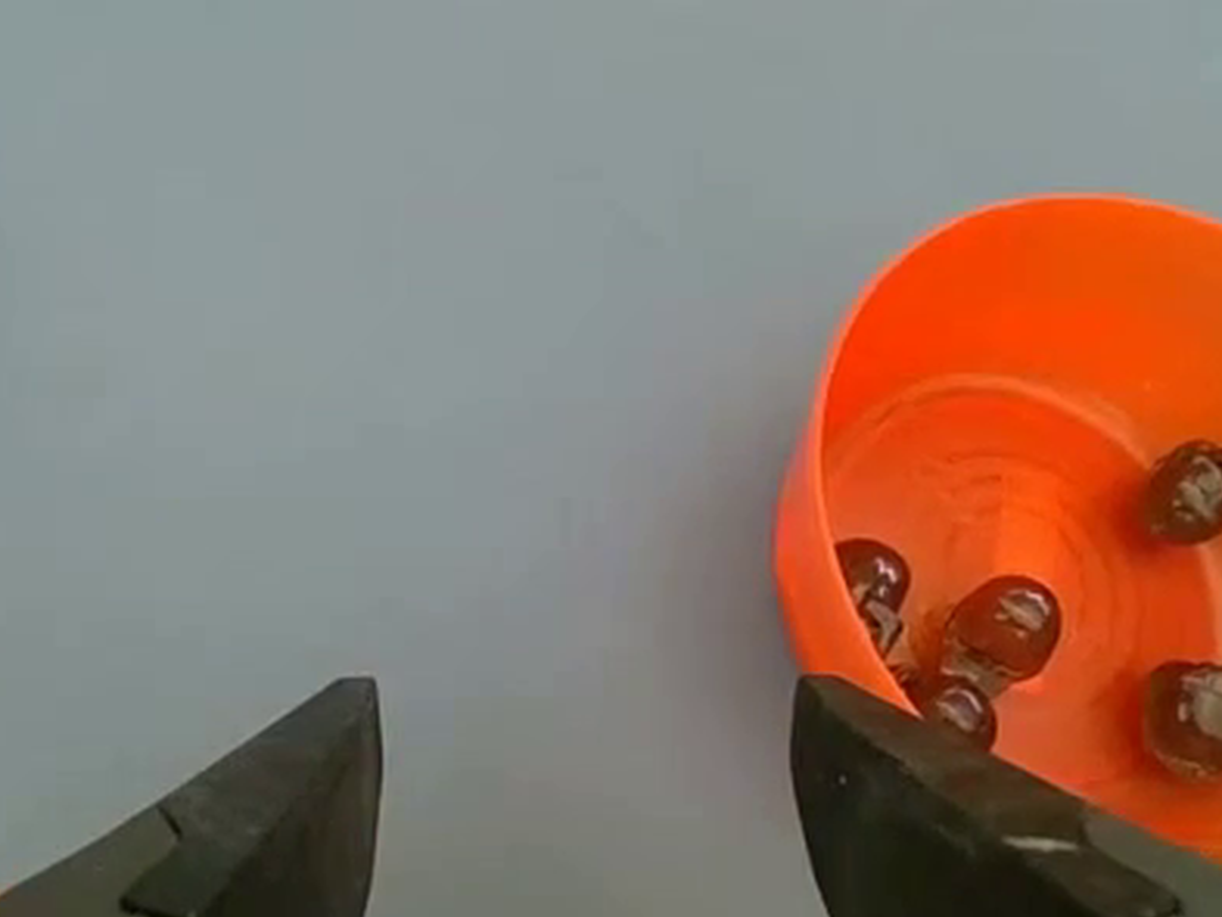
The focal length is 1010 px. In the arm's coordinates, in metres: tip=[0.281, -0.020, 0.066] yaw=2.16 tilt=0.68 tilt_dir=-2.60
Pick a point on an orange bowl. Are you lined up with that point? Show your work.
Orange bowl: pixel (1127, 533)
Spot straight below the gripper: (542, 792)
Error right in the picture ≈ 0.119 m
Error up in the picture ≈ 0.053 m
Picture right, in the arm's axes = (cos(yaw), sin(yaw)) = (cos(2.16), sin(2.16)) = (-0.556, 0.831)
Picture up, in the arm's axes = (-sin(yaw), cos(yaw)) = (-0.831, -0.556)
Move = error right × picture right + error up × picture up = 0.119 × (-0.556, 0.831) + 0.053 × (-0.831, -0.556) = (-0.110, 0.069) m
Target = tip + move = (0.281, -0.020) + (-0.110, 0.069) = (0.171, 0.049) m
Distance to move = √((-0.110)² + 0.069²) = 0.130 m
Lined up (within 0.02 m)? 0.130 ≥ 0.02, so no
